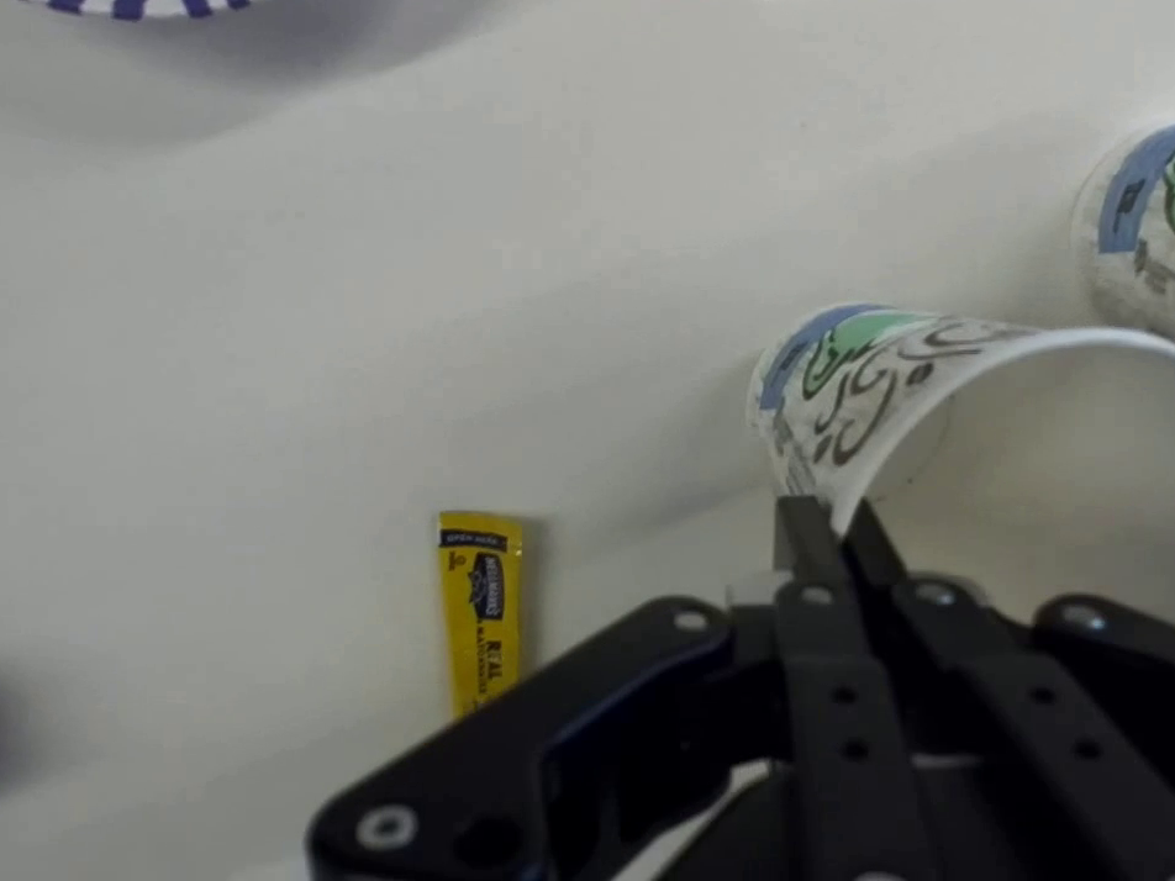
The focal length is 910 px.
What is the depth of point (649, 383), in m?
0.28
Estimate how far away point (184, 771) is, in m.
0.32
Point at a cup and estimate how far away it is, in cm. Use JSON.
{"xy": [1052, 453], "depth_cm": 23.7}
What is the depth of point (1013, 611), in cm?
24.7
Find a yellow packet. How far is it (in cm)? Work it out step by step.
Position in the image: (481, 537)
Edge pixels: (446, 614), (520, 614)
Apparent size = 520 - 446 = 74 px
True size ≈ 2.5 cm
Distance from the camera = focal length × true size / apparent size = 910 × 2.5 / 74 = 30.7 cm
